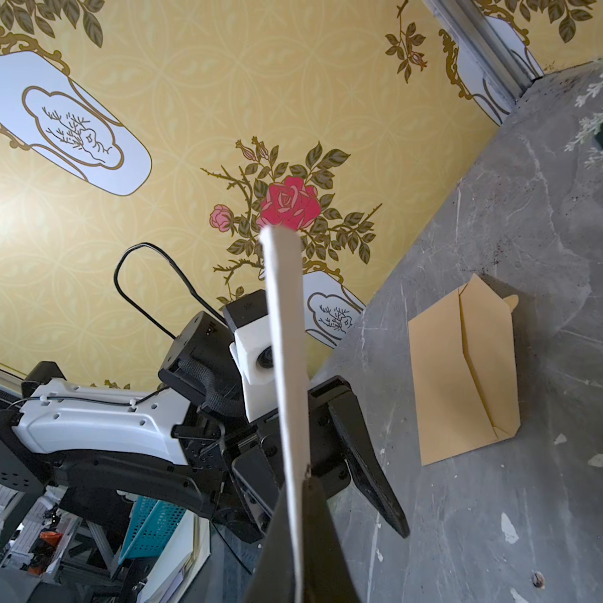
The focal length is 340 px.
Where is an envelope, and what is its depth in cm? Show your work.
Position in the image: (463, 350)
Opposite edges: (461, 287), (472, 449)
Span in pixels = sqrt((472 - 461)^2 + (449 - 287)^2) = 162 px
Real span: about 20.8 cm
Distance = focal length * real span / span in pixels = 340 * 20.8 / 162 = 43.7 cm
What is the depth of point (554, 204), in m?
0.427
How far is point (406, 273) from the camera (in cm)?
61.6
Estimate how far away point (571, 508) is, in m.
0.263
